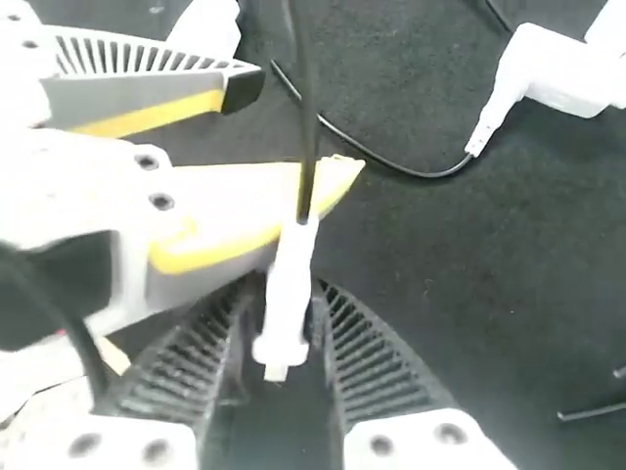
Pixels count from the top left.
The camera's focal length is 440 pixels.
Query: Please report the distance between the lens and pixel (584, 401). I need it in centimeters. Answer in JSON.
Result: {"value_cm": 19.8}
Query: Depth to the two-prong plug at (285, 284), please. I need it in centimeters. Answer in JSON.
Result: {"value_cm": 10.5}
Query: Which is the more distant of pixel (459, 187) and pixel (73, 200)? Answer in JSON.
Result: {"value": "pixel (459, 187)"}
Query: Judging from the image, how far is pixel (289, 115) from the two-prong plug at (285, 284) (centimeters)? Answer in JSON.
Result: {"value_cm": 14.3}
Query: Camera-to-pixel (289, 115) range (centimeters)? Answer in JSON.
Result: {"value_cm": 23.0}
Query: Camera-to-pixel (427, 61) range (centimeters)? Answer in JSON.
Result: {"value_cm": 22.4}
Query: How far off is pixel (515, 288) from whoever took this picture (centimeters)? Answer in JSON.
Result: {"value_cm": 20.7}
